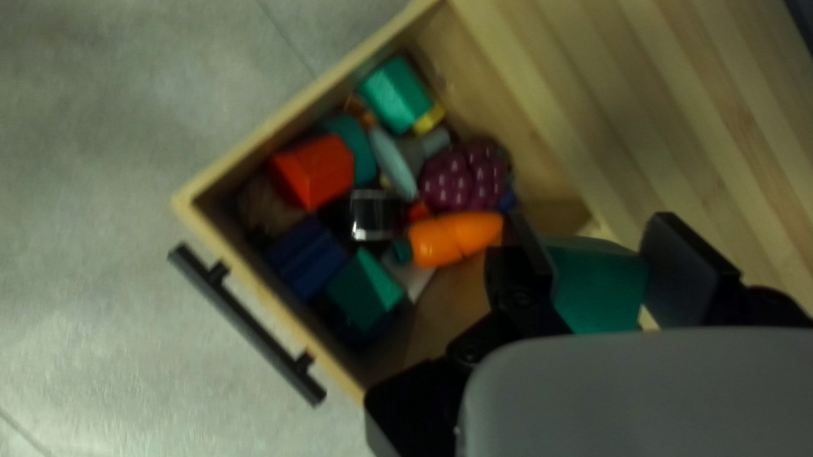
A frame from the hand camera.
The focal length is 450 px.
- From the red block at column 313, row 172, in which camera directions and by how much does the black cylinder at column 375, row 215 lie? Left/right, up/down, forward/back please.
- right by 3.4cm, then down by 2.5cm, then forward by 4.0cm
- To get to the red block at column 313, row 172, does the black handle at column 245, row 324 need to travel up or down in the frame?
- up
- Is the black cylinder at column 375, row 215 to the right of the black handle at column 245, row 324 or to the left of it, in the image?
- right
